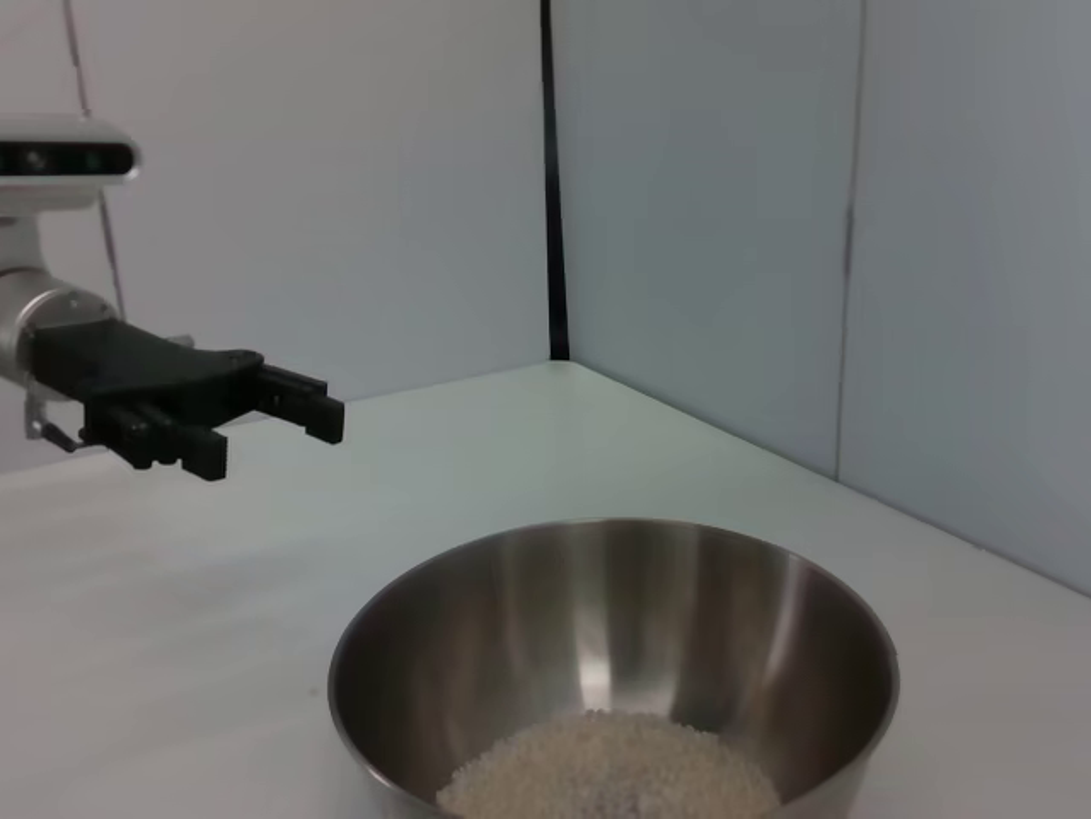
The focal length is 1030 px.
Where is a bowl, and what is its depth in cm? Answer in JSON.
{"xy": [616, 666], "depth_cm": 51.2}
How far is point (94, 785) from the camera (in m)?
0.480
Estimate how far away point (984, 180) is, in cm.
59.7
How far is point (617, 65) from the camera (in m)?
0.889
